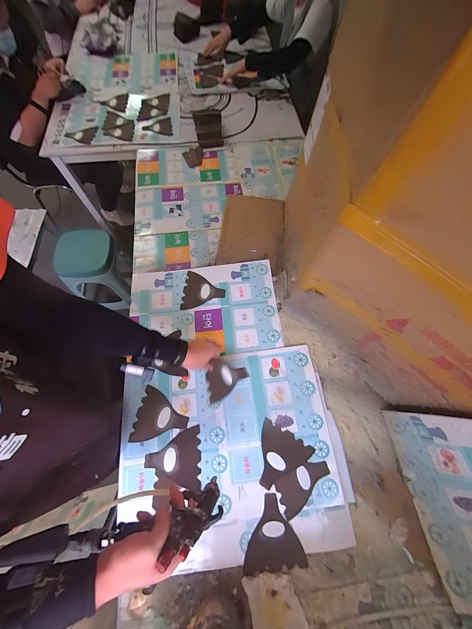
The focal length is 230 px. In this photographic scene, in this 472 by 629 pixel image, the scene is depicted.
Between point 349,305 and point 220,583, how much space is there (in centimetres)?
63.9

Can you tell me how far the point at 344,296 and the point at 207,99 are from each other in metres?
1.314

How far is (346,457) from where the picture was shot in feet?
1.842

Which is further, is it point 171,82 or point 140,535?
point 171,82

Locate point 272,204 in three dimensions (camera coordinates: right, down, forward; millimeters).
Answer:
(142, -426, 874)

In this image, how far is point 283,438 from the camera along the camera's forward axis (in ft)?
1.864

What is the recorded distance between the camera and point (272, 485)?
0.532 m

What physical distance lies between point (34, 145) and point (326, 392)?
1.685m

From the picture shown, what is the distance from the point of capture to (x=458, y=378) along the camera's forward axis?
0.413m

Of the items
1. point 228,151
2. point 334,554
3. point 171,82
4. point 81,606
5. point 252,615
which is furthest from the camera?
point 171,82

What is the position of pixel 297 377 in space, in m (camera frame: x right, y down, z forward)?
(0.169, 0.173, 0.617)

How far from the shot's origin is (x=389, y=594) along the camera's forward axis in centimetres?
47.1

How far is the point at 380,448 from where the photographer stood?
1.854 ft

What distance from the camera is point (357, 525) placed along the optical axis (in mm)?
506

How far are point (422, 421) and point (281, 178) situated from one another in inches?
36.60

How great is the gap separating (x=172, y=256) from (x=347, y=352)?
24.52 inches

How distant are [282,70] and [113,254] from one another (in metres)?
1.230

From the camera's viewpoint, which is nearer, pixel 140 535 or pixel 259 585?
pixel 140 535

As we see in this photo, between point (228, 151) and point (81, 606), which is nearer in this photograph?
point (81, 606)

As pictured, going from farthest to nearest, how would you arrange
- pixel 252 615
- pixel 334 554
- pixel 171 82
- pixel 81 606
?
pixel 171 82 → pixel 334 554 → pixel 252 615 → pixel 81 606

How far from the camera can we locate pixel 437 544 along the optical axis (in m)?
0.487

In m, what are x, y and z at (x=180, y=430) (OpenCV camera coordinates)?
(-0.142, 0.296, 0.575)

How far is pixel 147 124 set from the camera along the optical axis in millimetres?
1035
